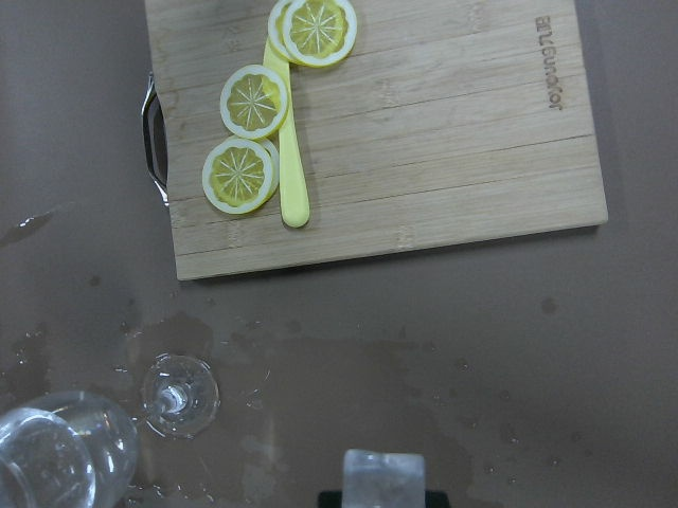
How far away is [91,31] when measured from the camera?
432 mm

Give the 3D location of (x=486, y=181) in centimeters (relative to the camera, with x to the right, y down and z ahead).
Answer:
(10.8, -5.2, 36.1)

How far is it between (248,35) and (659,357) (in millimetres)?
396

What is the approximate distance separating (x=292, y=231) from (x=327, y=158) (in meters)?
0.063

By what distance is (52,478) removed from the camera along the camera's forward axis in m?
0.233

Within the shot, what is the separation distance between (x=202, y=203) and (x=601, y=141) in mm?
309

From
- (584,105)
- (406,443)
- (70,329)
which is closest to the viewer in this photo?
(584,105)

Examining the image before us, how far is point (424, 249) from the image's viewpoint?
1.254 feet

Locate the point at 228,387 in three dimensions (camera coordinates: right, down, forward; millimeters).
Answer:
(-93, 112, 406)

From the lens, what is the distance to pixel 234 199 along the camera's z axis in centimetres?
38.3

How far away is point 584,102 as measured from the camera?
1.153 ft

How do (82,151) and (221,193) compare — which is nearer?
(221,193)

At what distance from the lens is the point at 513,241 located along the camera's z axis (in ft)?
1.220

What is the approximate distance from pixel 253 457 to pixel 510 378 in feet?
0.704

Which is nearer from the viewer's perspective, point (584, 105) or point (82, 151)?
point (584, 105)

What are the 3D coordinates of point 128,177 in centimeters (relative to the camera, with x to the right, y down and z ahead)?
(-18.3, -6.5, 42.4)

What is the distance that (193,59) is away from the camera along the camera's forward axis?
0.399 meters

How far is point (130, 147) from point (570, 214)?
0.360m

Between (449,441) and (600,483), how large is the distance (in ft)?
0.364

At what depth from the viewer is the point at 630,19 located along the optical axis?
0.362 m

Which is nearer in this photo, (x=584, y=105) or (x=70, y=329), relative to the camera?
(x=584, y=105)

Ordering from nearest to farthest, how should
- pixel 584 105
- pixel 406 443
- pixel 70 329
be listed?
pixel 584 105 < pixel 406 443 < pixel 70 329

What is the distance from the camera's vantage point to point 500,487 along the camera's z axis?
37.0 centimetres
